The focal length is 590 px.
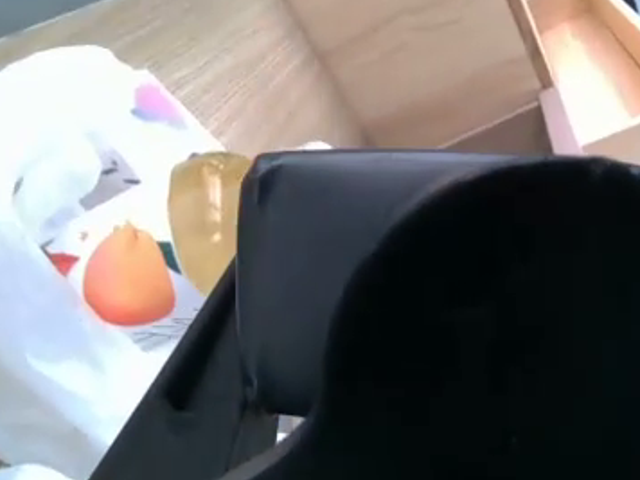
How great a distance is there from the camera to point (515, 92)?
0.746 metres

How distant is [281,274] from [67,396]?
0.644ft

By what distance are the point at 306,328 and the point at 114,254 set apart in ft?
0.623

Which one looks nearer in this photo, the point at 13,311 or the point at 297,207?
the point at 297,207

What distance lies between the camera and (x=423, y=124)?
795 millimetres

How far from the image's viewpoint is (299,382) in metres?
0.074

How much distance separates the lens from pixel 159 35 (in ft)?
1.637

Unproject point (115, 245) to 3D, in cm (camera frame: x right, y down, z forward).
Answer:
(-8.0, 0.2, 24.6)

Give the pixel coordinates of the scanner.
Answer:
(509, 351)

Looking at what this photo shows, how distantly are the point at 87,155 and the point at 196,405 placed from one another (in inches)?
9.42

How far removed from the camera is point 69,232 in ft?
0.879

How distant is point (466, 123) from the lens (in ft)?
2.558

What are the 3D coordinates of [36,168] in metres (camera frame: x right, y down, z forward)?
(-0.116, -0.030, 0.261)

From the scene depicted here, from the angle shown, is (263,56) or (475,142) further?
(475,142)

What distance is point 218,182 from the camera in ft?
0.784

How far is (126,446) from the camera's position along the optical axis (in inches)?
3.28

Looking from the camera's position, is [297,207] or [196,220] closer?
[297,207]

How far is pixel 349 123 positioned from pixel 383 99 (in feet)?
0.182
